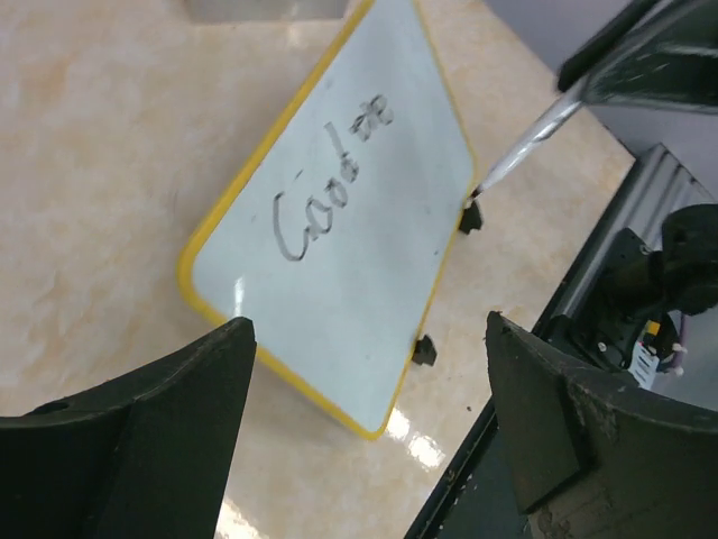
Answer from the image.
**Question:** the surface at x=48, y=467 vs the surface at x=374, y=275, which is further away
**Answer:** surface at x=374, y=275

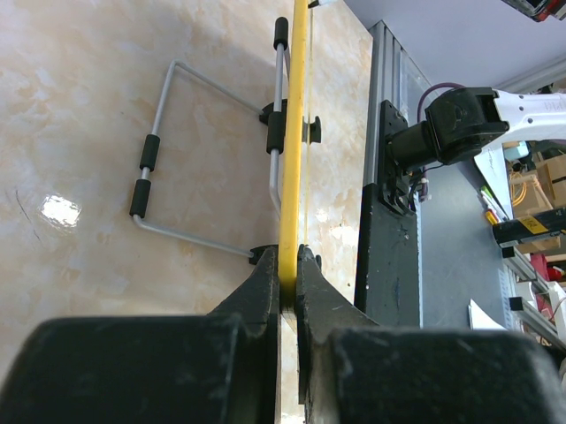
**Question:** the surface at x=510, y=306 vs the surface at x=33, y=183, which is further away
**Answer:** surface at x=510, y=306

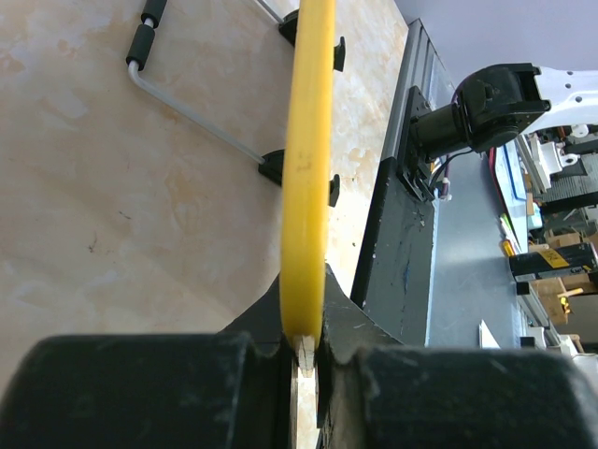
**Question:** the surface at x=86, y=21 vs the surface at x=13, y=310, which is further away
**Answer:** surface at x=86, y=21

